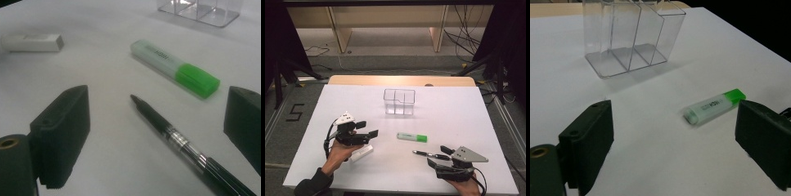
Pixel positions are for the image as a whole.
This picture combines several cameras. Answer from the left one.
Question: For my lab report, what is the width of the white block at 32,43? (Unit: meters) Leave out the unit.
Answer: 0.026

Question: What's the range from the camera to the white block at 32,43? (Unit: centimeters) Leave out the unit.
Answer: 29.0

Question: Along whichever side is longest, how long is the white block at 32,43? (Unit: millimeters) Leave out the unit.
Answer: 94

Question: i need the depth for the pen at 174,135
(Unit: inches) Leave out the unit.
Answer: 6.4

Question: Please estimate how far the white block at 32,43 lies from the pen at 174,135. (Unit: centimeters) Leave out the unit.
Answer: 24.4

